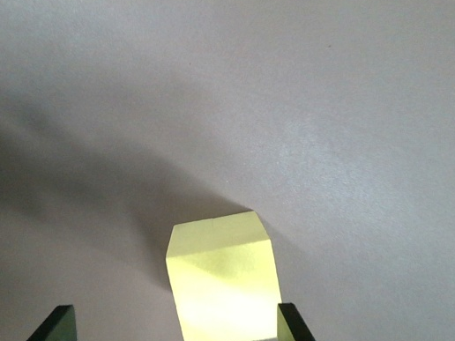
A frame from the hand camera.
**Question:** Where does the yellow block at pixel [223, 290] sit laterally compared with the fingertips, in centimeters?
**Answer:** Right 2.5 cm

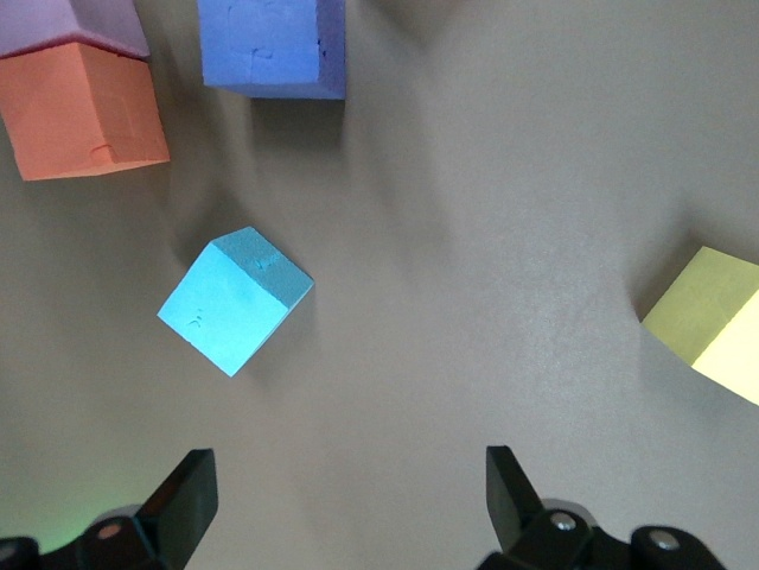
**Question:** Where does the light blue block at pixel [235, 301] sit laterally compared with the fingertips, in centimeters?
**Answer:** Left 7.1 cm

